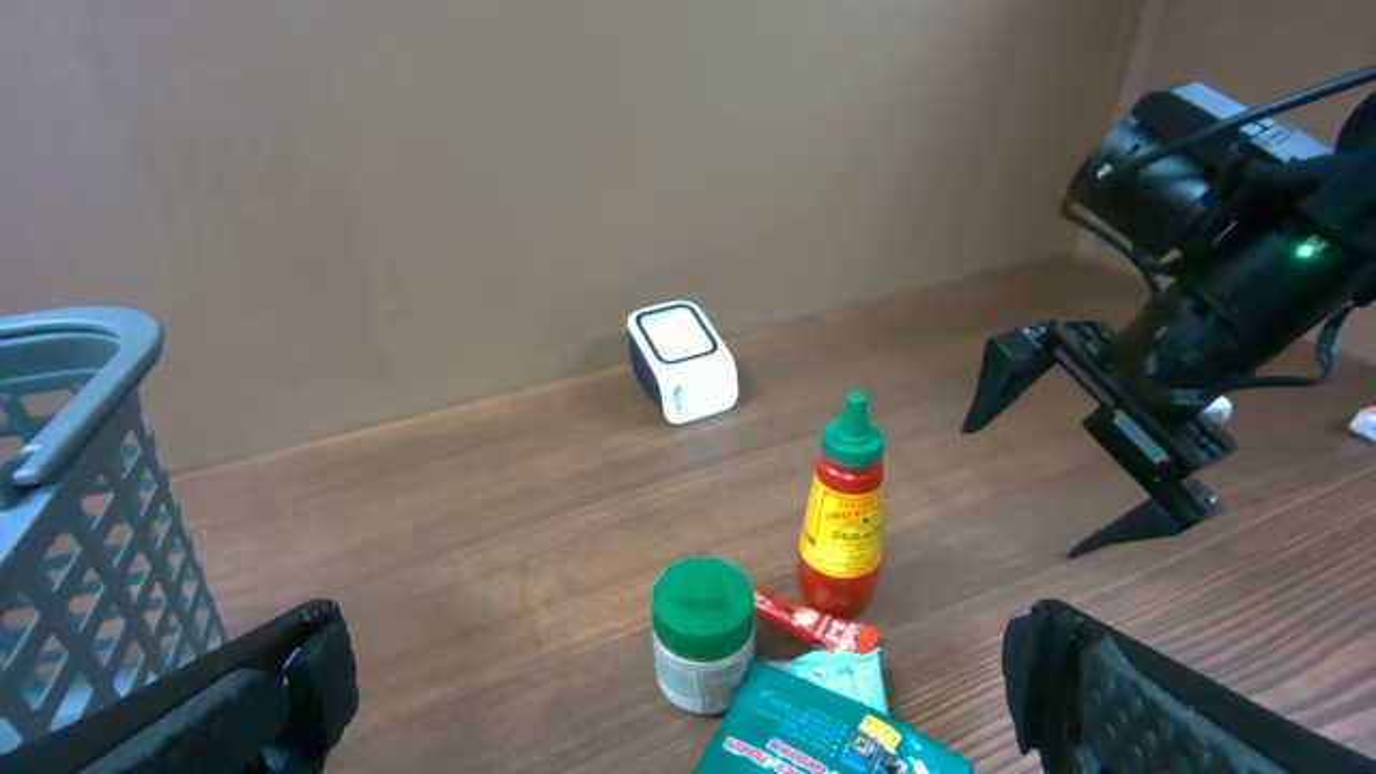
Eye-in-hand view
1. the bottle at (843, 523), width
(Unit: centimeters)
4.7 cm
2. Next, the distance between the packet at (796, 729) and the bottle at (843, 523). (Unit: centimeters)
13.6 cm
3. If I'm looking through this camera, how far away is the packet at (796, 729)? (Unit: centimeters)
39.4 cm
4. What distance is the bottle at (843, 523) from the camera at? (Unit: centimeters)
47.2 cm
